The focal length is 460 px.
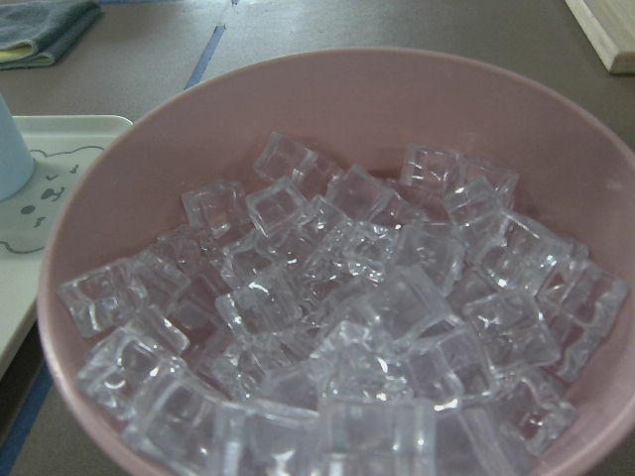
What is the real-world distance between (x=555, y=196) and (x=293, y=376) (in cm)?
13.5

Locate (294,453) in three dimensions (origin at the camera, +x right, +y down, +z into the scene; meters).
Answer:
(-0.005, 0.047, 0.102)

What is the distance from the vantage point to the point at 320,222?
211 millimetres

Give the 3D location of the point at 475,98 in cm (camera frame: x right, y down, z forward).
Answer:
(7.1, -6.4, 20.8)

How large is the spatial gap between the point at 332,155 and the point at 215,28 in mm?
308

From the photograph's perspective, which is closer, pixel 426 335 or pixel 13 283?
pixel 426 335

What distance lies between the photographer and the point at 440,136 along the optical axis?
224 millimetres

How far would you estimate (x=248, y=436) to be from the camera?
107 millimetres

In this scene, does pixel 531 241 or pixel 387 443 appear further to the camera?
pixel 531 241

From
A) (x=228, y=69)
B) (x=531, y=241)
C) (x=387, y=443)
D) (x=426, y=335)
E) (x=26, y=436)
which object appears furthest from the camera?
(x=228, y=69)

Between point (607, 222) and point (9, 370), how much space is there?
0.914 ft

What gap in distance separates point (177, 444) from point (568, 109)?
0.179 metres

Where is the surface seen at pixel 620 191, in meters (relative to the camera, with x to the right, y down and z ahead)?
(0.108, -0.017, 0.164)

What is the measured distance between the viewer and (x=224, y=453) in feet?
0.345

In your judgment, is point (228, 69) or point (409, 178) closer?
point (409, 178)

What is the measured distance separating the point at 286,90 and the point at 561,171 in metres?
0.128

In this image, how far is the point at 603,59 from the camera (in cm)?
36.5

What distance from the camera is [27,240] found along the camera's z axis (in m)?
0.290

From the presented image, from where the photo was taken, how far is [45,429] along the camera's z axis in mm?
209

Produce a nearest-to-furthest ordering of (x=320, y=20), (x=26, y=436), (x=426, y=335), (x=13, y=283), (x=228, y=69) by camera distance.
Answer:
1. (x=426, y=335)
2. (x=26, y=436)
3. (x=13, y=283)
4. (x=228, y=69)
5. (x=320, y=20)

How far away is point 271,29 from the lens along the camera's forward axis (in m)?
0.458

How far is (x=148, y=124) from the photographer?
19.9 centimetres

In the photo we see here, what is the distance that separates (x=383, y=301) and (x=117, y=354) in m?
0.086
